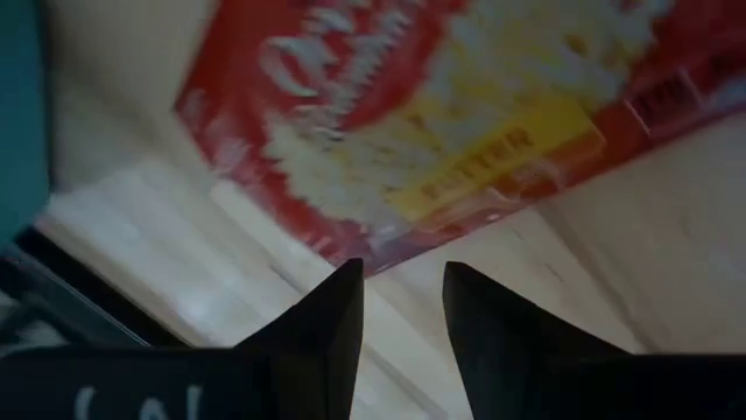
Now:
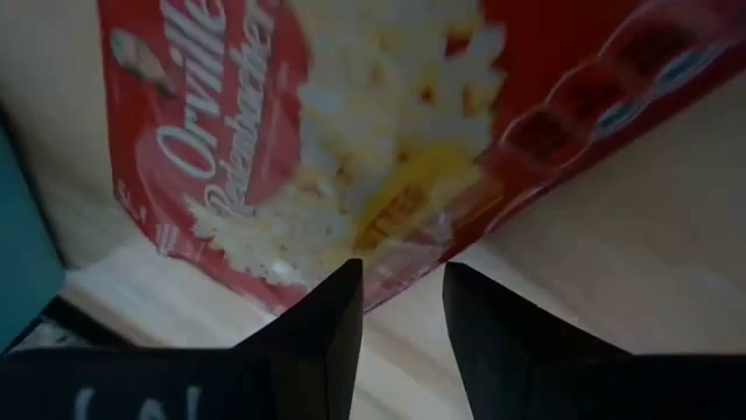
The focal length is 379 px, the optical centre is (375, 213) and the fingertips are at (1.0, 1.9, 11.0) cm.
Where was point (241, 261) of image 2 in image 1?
[302, 189]
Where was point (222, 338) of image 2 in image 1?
[220, 280]
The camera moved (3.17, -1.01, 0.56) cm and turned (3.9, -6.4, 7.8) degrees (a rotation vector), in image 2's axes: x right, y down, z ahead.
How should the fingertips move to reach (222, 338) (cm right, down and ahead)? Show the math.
Same point in image 1: (220, 280)
Lens distortion: small
Corrected for the turn = (220, 280) rotated by (-3.9, 6.4, -7.8) degrees = (277, 321)
Disparity in x = 277 - 222 = 55 px
Pixels from centre = 277 - 375 = -98 px
Depth = (focal length * move right - pixels from centre * move ahead) / disparity = (379 * 3.17 - (-98) * 0.56) / 55 = (1201.43 - (-54.88)) / 55 = 1256.31 / 55 = 22.8 cm
Right of the camera ≈ -9.3 cm
Down from the camera ≈ 7.6 cm
From the fingertips = (right, down, depth) - fingertips = (-9.3, 7.6, 22.8) - (1.0, 1.9, 11.0) = (-10.3, 5.7, 11.8) cm
Would the fingertips close on that exact spot? no
